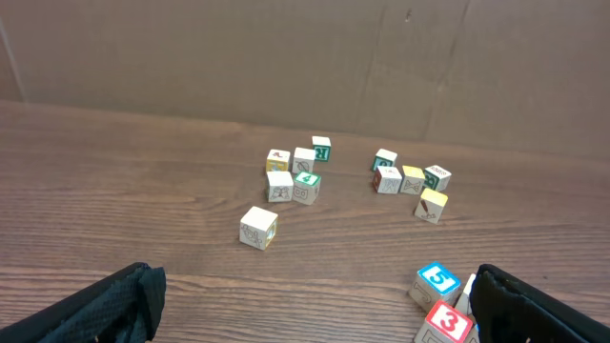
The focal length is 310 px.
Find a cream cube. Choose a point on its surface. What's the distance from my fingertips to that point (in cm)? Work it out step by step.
Where the fingertips would meet: pixel (303, 281), depth ≈ 9.5 cm
Cream cube: pixel (433, 201), depth ≈ 39.9 cm
Ahead = object depth - fingertip depth = 39.9 - 9.5 = 30.4 cm
Right of the fingertips ≈ 16.5 cm
Down from the fingertips ≈ 0.4 cm
Total distance = √(ahead² + right² + down²) = √(30.4² + 16.5² + 0.4²) = 34.6 cm
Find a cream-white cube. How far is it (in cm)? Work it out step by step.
Position in the image: (259, 220)
Edge pixels: (240, 221), (275, 234)
Size in the image = √((275 - 240)² + (234 - 221)²) = 37 px
Real size ≈ 4.0 cm
Depth = focal length · real size / size in the image = 310 · 4.0 / 37 = 33.5 cm
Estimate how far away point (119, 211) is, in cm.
34.9
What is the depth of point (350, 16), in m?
0.535
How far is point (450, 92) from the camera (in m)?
0.606
